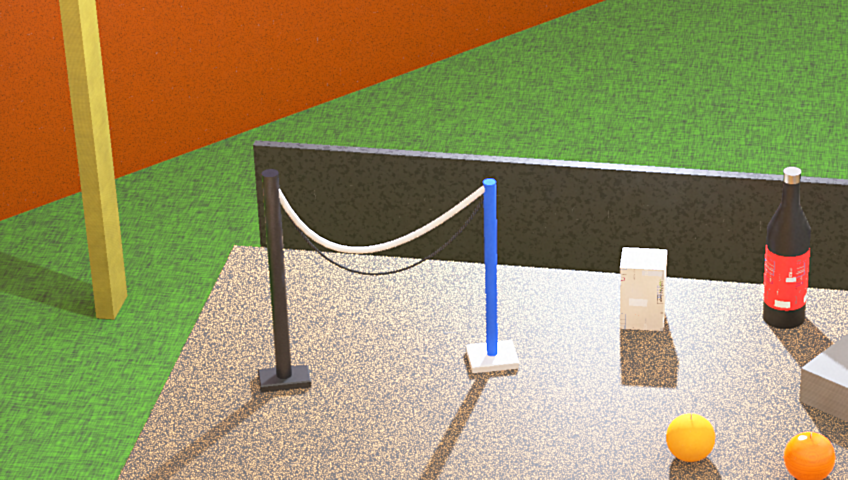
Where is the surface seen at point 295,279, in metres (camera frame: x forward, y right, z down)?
(4.394, -0.239, 0.074)

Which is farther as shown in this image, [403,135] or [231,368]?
[403,135]

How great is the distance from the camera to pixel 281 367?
4.071m

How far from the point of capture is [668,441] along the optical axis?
3850mm

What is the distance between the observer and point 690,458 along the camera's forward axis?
3.838 metres

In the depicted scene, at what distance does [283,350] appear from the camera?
4.053 m

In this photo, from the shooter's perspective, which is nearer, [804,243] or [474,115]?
[804,243]

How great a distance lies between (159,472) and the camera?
3884 millimetres

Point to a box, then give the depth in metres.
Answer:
(642, 289), 4.168 metres

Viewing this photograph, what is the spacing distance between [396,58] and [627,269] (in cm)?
291.5

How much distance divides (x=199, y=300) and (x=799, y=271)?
2.189m

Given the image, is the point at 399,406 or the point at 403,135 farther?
the point at 403,135

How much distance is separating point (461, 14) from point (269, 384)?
315.5cm

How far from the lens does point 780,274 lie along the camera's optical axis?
13.606 ft

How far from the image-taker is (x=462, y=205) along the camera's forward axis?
156.24 inches

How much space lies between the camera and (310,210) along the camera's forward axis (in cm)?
469.0

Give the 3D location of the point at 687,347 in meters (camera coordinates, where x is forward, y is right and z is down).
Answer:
(4.160, 0.465, 0.190)

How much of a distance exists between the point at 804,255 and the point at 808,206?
0.358 meters
